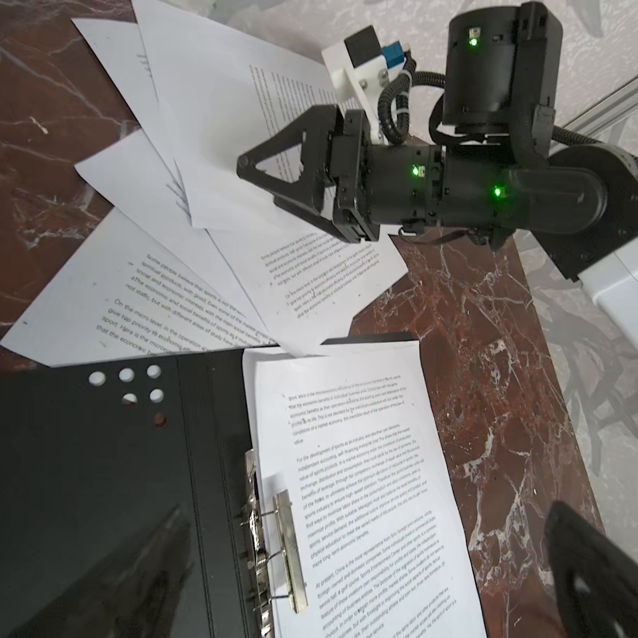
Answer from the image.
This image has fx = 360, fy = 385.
How much farther forward along the tool axis is the metal spine clip at column 259, row 556 than the fingertips?
Answer:
around 8.7 cm
which way to nudge the arm for the metal spine clip at column 259, row 556, left or right
Answer:
left
Figure out the distance from the fingertips to the sheet at column 125, row 304.
Answer:
around 22.1 cm
